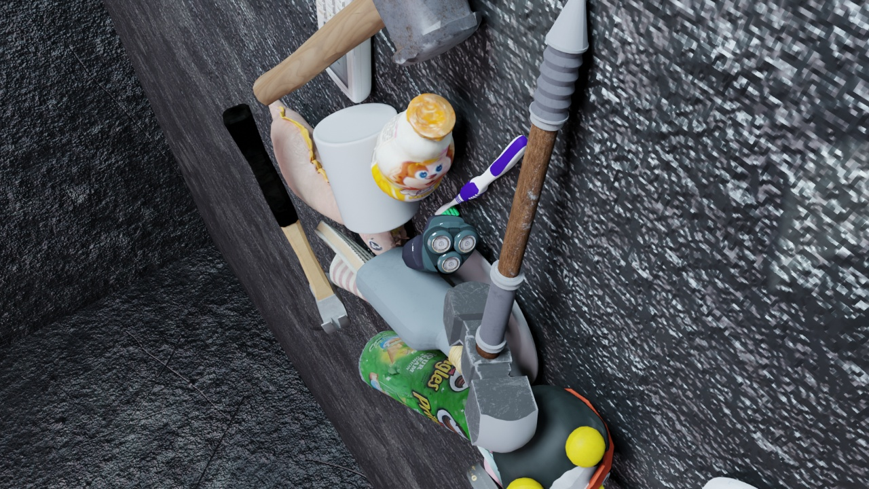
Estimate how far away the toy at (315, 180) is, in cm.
74.2
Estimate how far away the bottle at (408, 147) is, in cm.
49.2
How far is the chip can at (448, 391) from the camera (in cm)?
65.0
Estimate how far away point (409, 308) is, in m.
0.597
